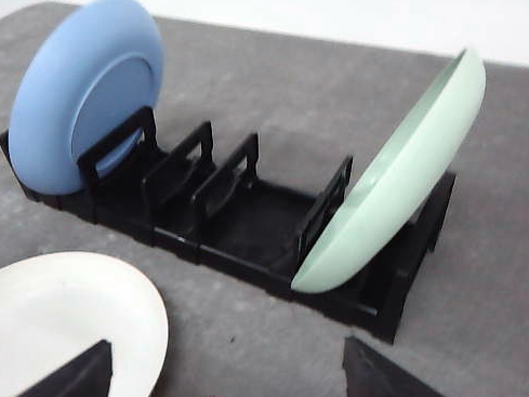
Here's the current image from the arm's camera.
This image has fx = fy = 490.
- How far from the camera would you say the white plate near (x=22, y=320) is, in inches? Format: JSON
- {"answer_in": 16.2}
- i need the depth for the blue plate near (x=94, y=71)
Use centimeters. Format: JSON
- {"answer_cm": 39.1}
